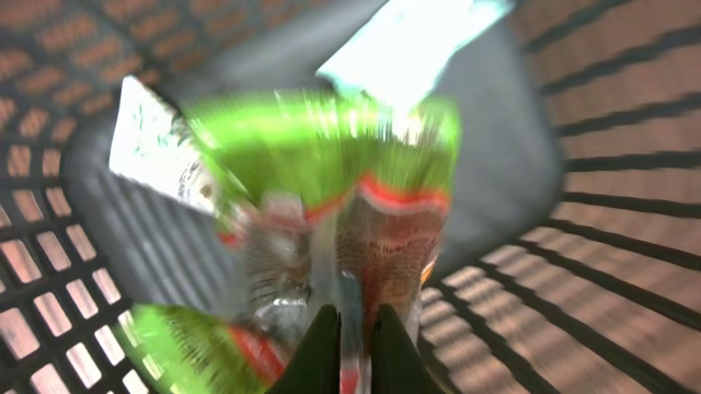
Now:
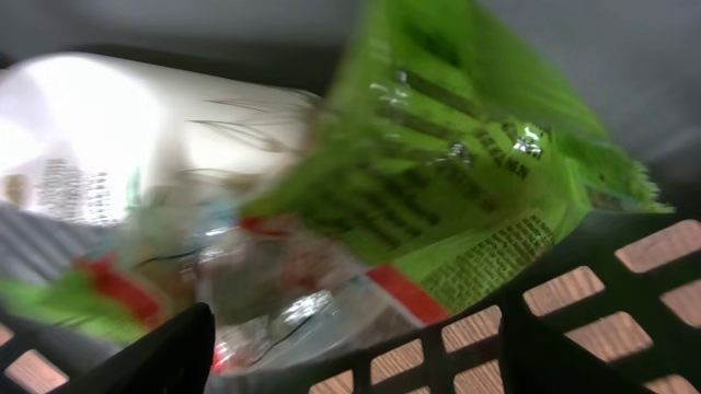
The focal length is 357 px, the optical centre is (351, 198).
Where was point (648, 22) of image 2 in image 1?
[491, 163]
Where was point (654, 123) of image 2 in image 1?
[498, 204]
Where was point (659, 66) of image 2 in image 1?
[497, 181]
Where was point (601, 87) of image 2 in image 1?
[476, 186]
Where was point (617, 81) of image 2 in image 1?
[482, 184]
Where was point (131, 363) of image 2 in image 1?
on the gripper
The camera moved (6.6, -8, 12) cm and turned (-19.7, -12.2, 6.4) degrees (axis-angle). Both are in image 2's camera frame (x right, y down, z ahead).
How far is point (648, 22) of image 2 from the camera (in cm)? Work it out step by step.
Match in image 1: (491, 163)
Lens distortion: small
Corrected for the turn = (491, 163) rotated by (19.7, 12.2, -6.4) degrees = (599, -10)
Disparity in x = 599 - 648 = -49 px
Pixels from centre = 599 - 351 = 248 px
Depth = (focal length * move right - pixels from centre * move ahead) / disparity = (357 * 6.6 - 248 * 12) / (-49) = (2356.2 - 2976) / (-49) = -619.8 / (-49) = 12.6 cm
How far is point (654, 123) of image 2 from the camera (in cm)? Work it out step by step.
Match in image 1: (498, 204)
Lens distortion: small
Corrected for the turn = (498, 204) rotated by (19.7, 12.2, -6.4) degrees = (604, 44)
Disparity in y = 44 - 123 = -79 px
Pixels from centre = 44 - 198 = -154 px
Depth = (focal length * move down - pixels from centre * move ahead) / disparity = (357 * (-8) - (-154) * 12) / (-79) = (-2856 - (-1848)) / (-79) = -1008 / (-79) = 12.8 cm
